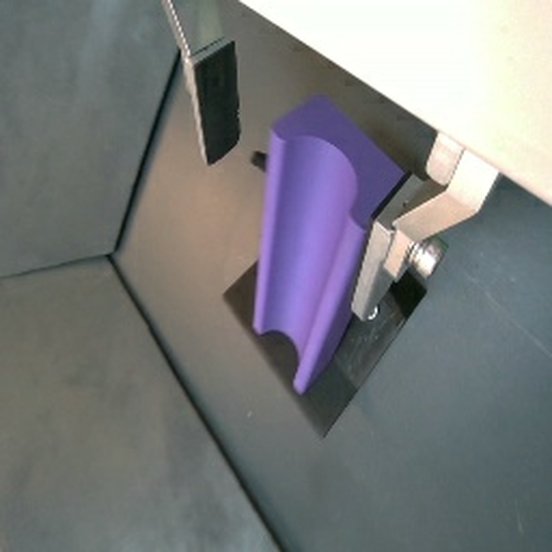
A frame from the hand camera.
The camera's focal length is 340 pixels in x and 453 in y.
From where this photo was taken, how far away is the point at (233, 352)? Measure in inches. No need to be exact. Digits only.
13
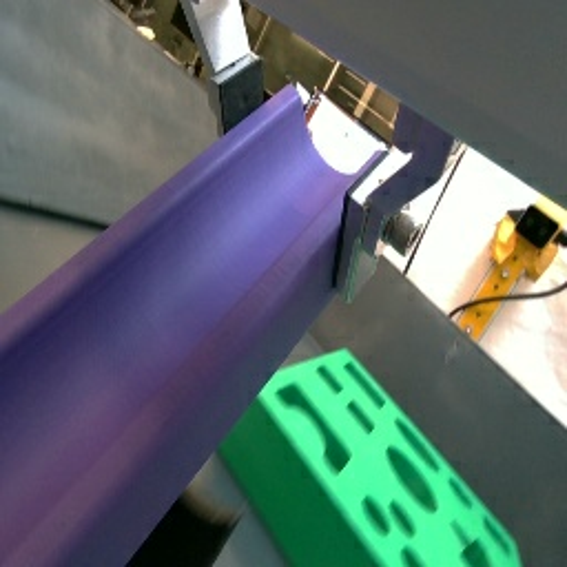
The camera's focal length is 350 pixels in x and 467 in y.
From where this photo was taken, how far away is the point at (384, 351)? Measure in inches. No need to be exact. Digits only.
20
